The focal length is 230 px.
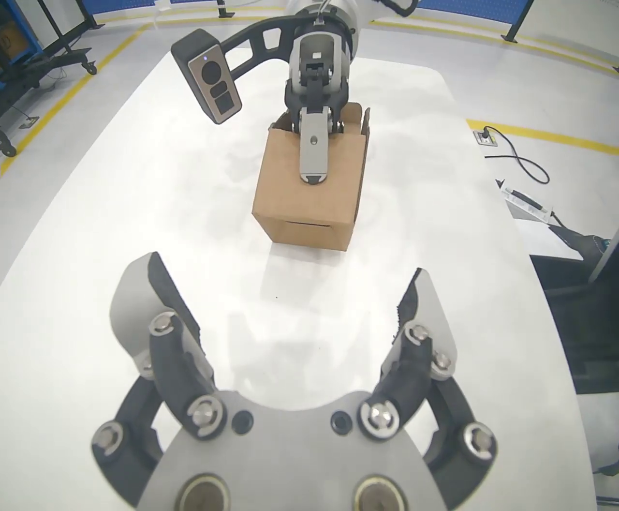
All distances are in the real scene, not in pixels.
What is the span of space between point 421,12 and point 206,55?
3579mm

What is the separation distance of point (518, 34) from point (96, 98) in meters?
4.017

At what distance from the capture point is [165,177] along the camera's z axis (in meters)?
0.296

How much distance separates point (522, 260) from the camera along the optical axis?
0.259 meters

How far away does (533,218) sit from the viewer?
0.961 m

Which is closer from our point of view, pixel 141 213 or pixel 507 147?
pixel 141 213

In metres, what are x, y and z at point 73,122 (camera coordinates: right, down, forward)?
(-1.461, -0.904, 1.395)

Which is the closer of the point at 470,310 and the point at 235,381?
the point at 235,381

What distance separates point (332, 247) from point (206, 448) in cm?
20.3

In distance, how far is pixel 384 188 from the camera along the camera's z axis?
30.1 centimetres

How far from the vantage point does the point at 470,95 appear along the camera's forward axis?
151.8cm

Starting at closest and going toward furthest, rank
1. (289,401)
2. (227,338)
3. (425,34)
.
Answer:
1. (289,401)
2. (227,338)
3. (425,34)

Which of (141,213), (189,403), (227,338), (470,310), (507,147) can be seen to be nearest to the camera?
(189,403)

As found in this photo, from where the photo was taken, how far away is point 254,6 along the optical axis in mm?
2237

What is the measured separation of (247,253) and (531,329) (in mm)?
302

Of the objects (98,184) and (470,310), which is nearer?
(470,310)

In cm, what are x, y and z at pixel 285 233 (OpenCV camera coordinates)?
(-1.0, -2.4, 21.6)

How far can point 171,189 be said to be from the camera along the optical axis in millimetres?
287

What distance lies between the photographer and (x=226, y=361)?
193 mm

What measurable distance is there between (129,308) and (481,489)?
264 mm

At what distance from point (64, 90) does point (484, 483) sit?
9.344 feet

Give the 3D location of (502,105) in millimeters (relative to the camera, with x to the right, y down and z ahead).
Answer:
(1422, -1062, 1472)

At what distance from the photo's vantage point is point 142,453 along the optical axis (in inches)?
2.43
